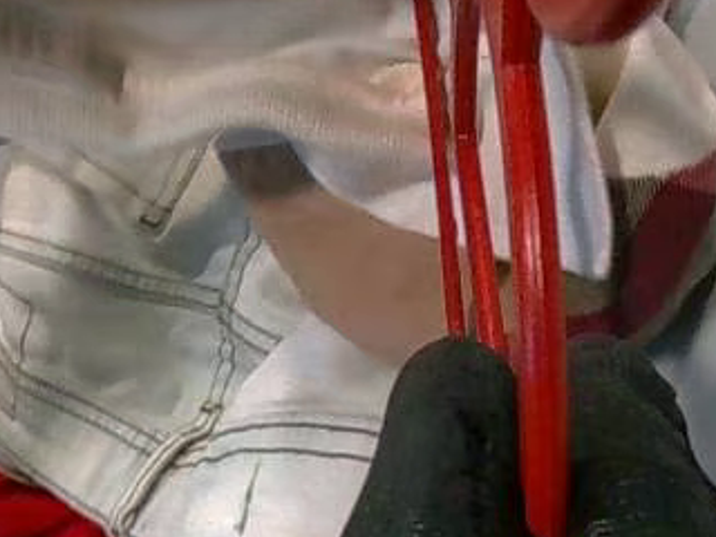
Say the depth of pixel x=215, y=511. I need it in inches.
The depth is 8.0 inches.
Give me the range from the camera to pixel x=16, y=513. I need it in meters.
Roughly 0.361 meters from the viewpoint.
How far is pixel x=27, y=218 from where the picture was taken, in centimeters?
Around 36.1 centimeters.
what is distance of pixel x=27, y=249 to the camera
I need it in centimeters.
36.0 centimeters, roughly.
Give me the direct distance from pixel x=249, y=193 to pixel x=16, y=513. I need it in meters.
About 0.201 meters.
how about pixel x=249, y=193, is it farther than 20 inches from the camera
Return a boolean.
False
